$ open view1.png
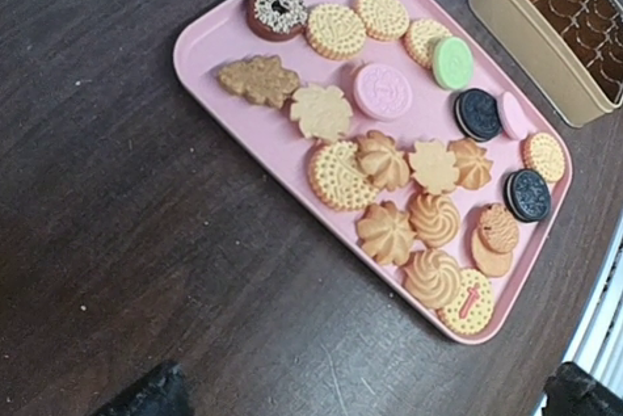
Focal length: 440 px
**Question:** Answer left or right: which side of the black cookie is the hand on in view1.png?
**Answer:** left

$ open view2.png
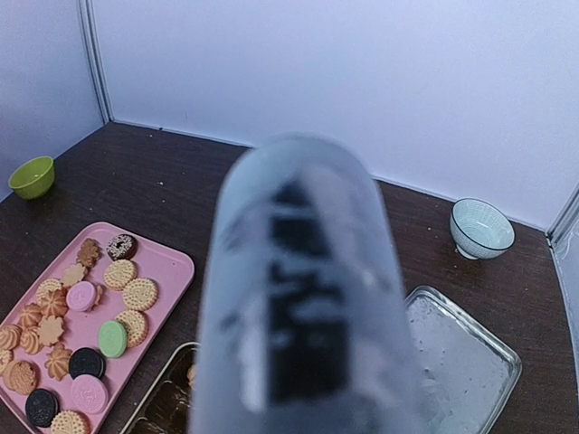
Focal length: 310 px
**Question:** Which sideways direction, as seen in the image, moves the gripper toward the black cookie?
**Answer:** left

